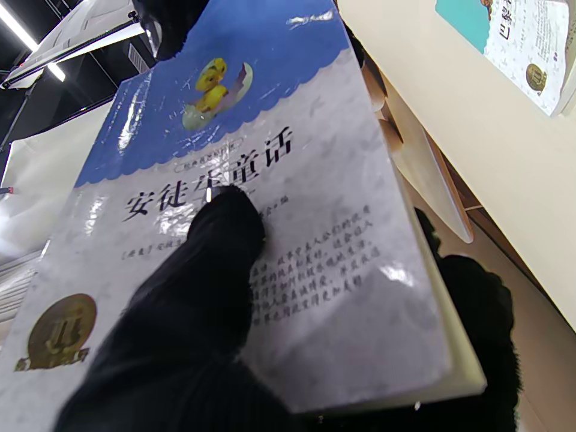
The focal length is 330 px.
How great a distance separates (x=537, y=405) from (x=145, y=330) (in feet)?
1.73

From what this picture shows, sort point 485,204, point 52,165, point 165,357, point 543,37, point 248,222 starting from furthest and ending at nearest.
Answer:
1. point 52,165
2. point 485,204
3. point 543,37
4. point 248,222
5. point 165,357

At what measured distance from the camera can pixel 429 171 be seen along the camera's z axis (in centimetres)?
62.1

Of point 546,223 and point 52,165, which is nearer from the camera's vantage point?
point 546,223

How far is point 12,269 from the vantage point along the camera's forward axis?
67.3 cm

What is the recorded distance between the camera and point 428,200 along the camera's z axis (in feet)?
2.03

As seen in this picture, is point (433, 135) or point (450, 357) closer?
point (450, 357)

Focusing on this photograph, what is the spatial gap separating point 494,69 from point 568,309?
30.4cm

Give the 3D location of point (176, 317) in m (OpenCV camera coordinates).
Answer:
(-0.022, 0.020, 0.065)

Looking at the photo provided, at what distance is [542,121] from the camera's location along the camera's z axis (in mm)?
325

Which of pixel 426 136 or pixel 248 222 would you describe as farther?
pixel 426 136

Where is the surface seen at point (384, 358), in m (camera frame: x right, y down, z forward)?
(0.019, 0.029, 0.065)

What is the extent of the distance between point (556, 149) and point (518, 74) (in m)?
0.08

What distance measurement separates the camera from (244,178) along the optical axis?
121mm

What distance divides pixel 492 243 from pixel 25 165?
43.66 inches

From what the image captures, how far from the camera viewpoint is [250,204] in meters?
0.11

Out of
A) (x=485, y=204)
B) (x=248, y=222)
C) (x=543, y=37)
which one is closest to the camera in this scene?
(x=248, y=222)

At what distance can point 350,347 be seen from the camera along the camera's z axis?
0.07m

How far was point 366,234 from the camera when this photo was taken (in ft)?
0.27

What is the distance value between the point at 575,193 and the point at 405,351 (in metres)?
0.37

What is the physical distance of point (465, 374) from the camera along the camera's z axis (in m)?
0.06

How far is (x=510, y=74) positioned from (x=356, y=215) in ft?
1.15

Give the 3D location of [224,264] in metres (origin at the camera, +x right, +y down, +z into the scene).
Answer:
(-0.015, 0.012, 0.080)
